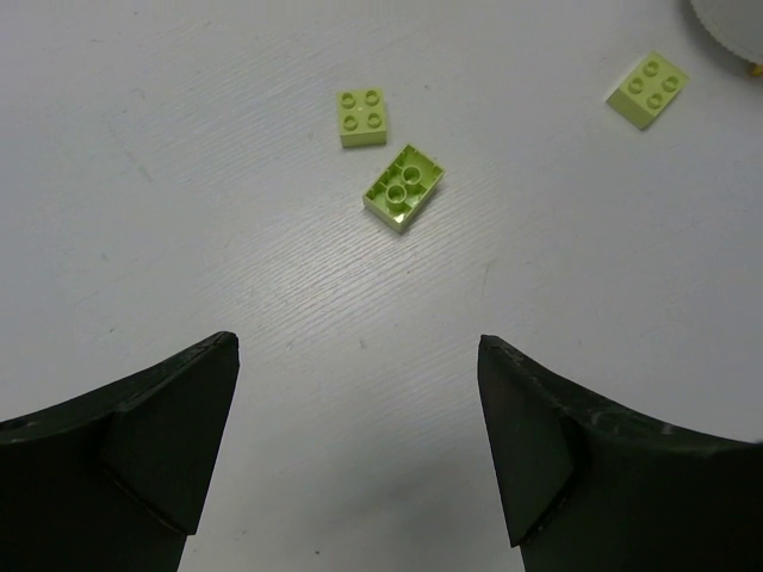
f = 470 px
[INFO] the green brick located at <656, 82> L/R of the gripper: Right
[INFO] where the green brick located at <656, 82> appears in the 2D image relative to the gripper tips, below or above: Above
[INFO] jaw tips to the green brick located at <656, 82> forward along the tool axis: 0.22 m
